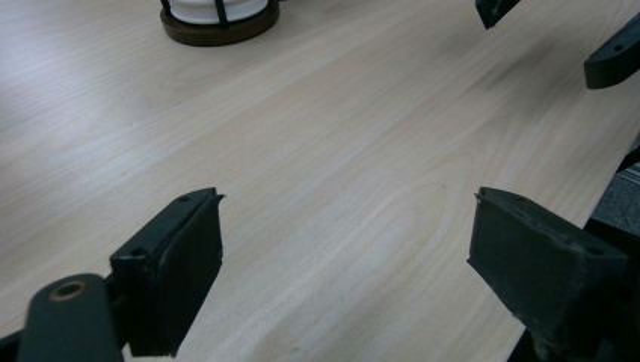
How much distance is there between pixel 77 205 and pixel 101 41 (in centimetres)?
19.2

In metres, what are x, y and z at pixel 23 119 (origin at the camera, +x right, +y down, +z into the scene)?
(-0.202, -0.042, 0.222)

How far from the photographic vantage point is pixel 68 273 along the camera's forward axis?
0.148 meters

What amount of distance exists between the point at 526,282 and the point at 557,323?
0.010 m

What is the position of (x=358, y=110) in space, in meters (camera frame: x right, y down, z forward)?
(0.025, -0.046, 0.215)

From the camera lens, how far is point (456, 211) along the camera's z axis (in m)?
0.163

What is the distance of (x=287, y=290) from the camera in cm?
14.0

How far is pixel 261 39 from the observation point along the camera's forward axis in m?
0.279

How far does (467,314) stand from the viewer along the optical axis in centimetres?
13.1

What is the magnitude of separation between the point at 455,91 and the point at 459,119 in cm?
3.0

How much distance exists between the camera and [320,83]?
23.6 centimetres

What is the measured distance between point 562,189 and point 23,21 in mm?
472

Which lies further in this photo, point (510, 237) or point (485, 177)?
point (485, 177)

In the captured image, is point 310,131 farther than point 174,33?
No

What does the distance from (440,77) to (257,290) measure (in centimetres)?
19.2

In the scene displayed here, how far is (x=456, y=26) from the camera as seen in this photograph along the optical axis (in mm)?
284

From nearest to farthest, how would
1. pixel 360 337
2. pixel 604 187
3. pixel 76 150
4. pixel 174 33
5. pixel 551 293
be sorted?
pixel 551 293 < pixel 360 337 < pixel 604 187 < pixel 76 150 < pixel 174 33

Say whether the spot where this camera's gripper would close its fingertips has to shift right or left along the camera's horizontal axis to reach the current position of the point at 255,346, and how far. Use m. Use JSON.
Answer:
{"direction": "left", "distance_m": 0.034}

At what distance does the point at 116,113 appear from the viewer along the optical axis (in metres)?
0.222

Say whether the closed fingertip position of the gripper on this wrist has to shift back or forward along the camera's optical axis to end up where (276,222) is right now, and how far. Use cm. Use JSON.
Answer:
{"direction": "forward", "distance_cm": 4.9}

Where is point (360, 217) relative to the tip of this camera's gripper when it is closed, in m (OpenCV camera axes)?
(0.010, 0.011, 0.049)

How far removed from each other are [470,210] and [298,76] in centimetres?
15.3

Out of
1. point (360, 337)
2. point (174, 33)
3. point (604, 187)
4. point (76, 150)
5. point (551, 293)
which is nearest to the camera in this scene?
point (551, 293)

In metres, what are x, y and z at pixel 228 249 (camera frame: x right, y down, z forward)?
(-0.043, 0.032, 0.153)

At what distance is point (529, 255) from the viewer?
7.3 centimetres

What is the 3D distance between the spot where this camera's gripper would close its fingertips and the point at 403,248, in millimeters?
52

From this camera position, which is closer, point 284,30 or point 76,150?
point 76,150
